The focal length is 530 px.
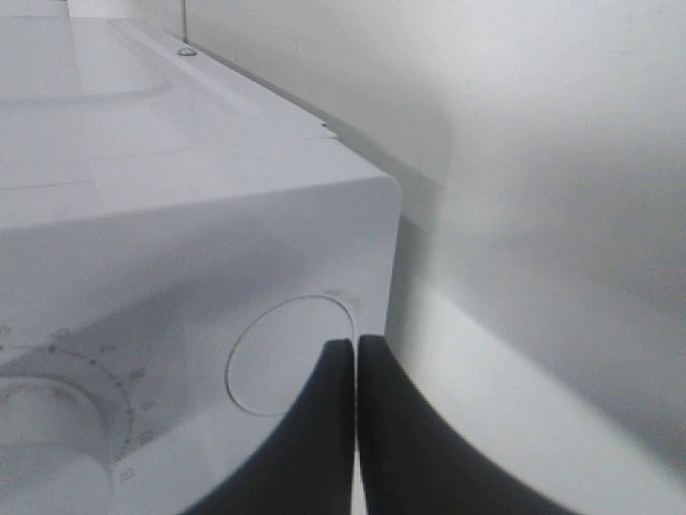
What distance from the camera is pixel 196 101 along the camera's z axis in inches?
6.74

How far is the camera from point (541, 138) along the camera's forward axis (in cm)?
11.6

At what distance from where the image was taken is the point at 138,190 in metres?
0.107

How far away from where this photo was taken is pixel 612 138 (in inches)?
4.02

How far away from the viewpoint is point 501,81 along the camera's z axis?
0.123 metres

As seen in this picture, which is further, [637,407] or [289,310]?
[289,310]

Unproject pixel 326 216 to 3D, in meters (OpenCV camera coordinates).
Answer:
(-0.004, -0.005, 0.122)

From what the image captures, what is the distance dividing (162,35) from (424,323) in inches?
8.62

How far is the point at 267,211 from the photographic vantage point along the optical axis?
0.373ft

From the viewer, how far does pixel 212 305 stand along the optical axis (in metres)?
0.115

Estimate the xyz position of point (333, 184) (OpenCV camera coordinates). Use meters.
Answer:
(-0.002, -0.012, 0.121)

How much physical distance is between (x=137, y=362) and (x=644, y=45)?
0.113 meters

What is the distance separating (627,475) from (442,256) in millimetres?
66

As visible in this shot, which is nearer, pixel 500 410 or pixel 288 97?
pixel 500 410

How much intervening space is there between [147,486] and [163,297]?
51 mm

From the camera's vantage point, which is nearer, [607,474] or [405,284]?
[607,474]

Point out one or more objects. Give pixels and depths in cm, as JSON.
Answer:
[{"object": "round button", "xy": [281, 359], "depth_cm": 13.2}]

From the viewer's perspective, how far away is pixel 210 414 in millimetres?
128
